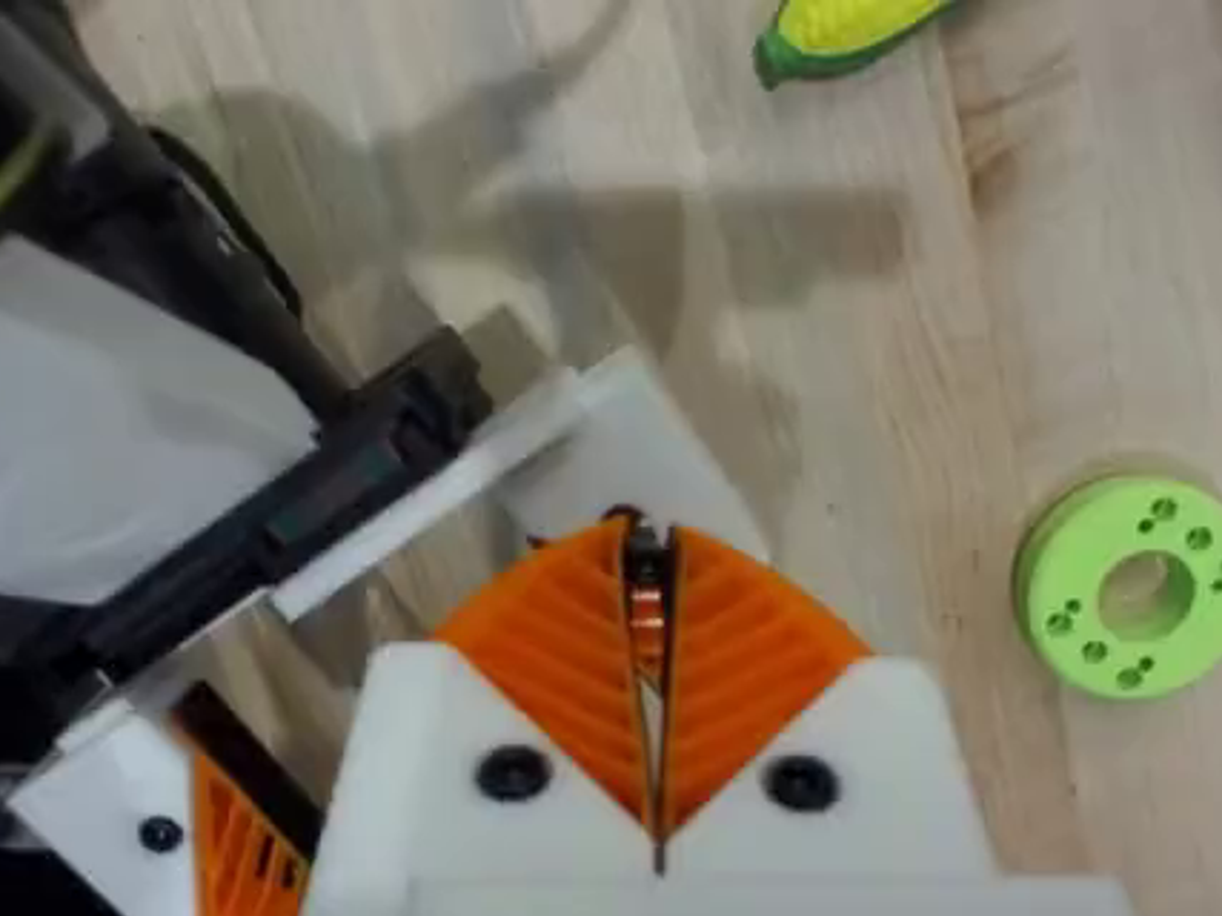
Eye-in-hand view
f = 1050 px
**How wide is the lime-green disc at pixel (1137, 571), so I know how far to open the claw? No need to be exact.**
9 cm.

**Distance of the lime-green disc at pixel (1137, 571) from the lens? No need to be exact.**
42 cm.

